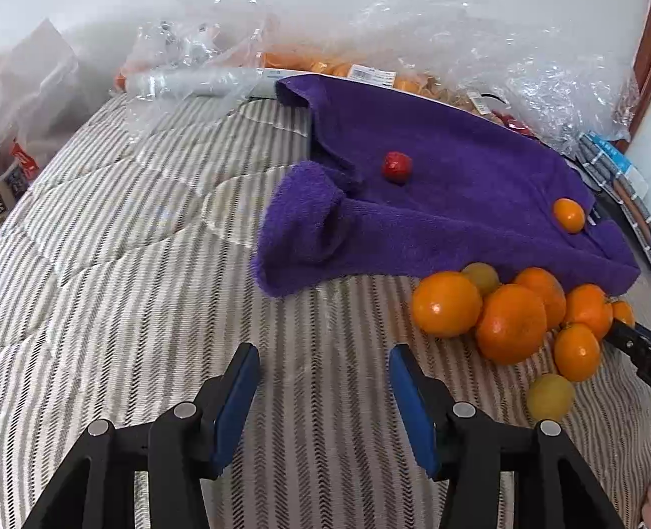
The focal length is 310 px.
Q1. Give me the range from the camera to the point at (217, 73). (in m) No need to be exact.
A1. 0.22 m.

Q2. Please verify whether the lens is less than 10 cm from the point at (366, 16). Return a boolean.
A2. False

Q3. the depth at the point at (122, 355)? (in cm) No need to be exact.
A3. 11 cm.

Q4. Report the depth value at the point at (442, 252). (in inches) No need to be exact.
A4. 6 in.

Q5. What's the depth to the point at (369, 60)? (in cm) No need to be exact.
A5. 34 cm.

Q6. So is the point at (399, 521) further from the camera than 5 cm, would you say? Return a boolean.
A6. True

